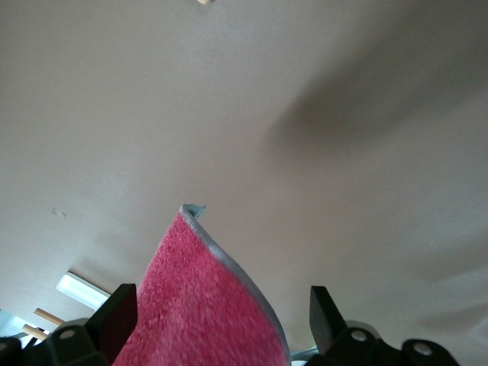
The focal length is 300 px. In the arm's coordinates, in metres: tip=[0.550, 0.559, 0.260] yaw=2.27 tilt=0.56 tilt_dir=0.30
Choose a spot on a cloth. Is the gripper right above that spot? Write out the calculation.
Cloth: at (191, 304)
Where the gripper would land: (226, 291)
Error right in the image ≈ -0.019 m
Error up in the image ≈ -0.009 m
Image right, in the arm's axes = (cos(yaw), sin(yaw)) = (cos(2.27), sin(2.27)) = (-0.644, 0.765)
Image up, in the arm's axes = (-sin(yaw), cos(yaw)) = (-0.765, -0.644)
Move = error right · image right + error up · image up = -0.019 · (-0.644, 0.765) + (-0.009) · (-0.765, -0.644) = (0.019, -0.009) m
Goal = tip + move = (0.550, 0.559) + (0.019, -0.009) = (0.569, 0.550) m
Distance to move = √(0.019² + (-0.009)²) = 0.021 m
Lined up (within 0.02 m)? 0.021 ≥ 0.02, so no
